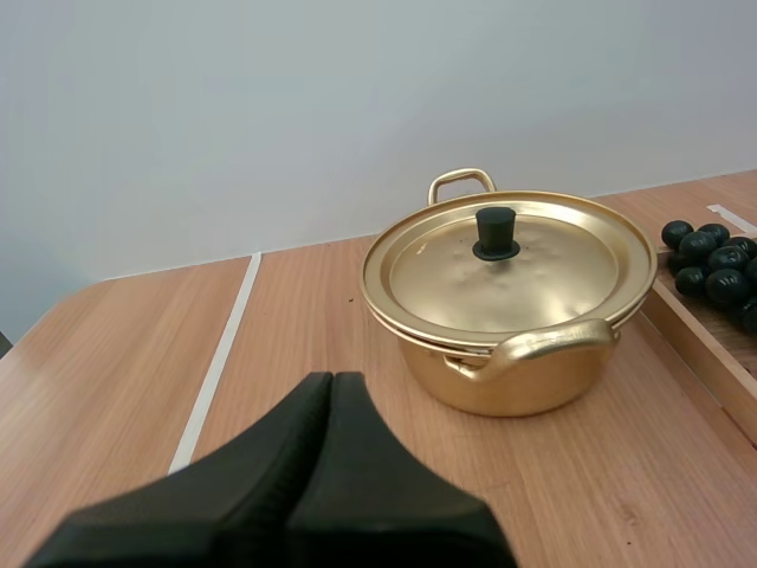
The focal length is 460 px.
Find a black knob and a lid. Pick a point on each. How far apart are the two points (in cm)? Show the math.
Black knob: pixel (495, 221), depth ≈ 25.9 cm
Lid: pixel (481, 269), depth ≈ 26.3 cm
Gap across the image ≈ 2.7 cm
Depth gap = 26.3 - 25.9 = 0.4 cm
Distance = √(gap across the image² + depth gap²) = √(2.7² + 0.4²) = 2.7 cm
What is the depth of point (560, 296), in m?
0.24
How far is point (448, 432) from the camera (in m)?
0.27
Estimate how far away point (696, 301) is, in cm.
30.5
